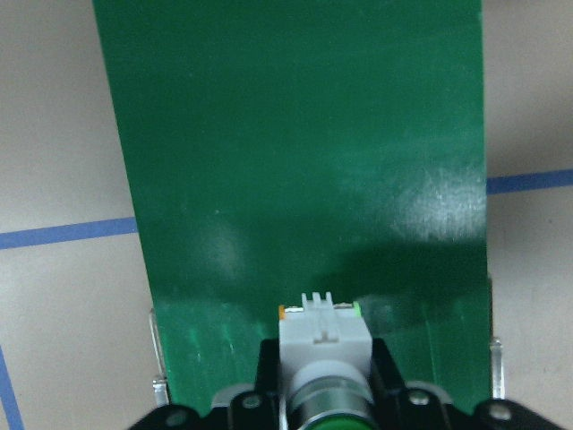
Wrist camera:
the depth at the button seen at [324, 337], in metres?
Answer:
Around 0.143 m.
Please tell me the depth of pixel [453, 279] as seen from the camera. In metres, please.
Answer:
Roughly 0.180 m from the viewpoint.
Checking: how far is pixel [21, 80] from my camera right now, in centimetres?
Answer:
About 23.4 cm.
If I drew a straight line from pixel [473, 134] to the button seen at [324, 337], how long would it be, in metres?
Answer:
approx 0.100 m
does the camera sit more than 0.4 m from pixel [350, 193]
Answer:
No.
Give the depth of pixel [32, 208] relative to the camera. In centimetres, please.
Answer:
24.8 cm or so.
